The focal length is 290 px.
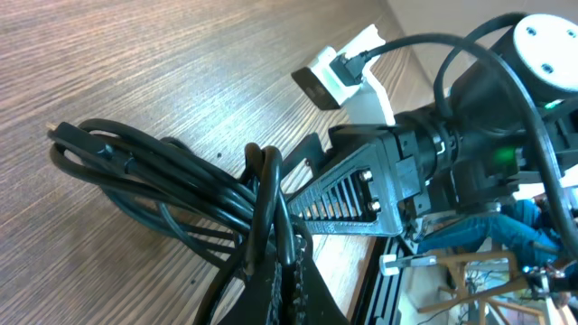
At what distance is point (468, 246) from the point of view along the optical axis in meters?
1.667

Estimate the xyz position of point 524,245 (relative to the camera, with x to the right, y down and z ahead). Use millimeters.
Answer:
(1097, 382, 1353)

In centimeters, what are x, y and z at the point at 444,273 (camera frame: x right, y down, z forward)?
(123.3, 87.9, 230.7)

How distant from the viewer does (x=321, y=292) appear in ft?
0.218

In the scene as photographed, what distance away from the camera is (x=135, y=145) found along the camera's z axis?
114mm

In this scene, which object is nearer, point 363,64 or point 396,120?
point 363,64

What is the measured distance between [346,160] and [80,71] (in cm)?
20.4

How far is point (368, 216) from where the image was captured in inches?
7.53

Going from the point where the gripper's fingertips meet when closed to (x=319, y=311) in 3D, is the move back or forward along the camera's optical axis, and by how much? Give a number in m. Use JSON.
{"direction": "back", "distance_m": 0.036}

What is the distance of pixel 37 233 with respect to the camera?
6.85 inches

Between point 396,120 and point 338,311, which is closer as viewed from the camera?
point 338,311

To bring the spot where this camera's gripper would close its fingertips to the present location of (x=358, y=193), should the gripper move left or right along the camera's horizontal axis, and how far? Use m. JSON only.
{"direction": "right", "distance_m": 0.045}

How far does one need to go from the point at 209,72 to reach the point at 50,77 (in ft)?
0.441

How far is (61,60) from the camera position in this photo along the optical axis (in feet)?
0.684

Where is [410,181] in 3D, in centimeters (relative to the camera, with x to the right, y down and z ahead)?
(7.8, 1.1, 18.8)

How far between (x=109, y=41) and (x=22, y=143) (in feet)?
0.344

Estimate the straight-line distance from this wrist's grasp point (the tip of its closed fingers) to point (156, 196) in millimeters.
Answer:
57

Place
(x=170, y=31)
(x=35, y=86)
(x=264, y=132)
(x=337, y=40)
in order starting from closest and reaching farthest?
(x=35, y=86)
(x=170, y=31)
(x=264, y=132)
(x=337, y=40)

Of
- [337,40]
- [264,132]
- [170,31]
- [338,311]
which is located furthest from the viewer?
[337,40]

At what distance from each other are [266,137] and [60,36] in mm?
197

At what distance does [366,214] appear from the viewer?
0.192 metres

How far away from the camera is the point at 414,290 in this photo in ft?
6.410

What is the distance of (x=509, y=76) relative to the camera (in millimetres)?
157

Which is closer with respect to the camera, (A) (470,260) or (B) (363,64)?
(B) (363,64)

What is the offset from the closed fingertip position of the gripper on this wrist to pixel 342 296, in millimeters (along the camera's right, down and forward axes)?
(64, 125, 253)

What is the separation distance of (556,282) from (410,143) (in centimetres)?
162.5

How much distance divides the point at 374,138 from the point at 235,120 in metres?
0.170
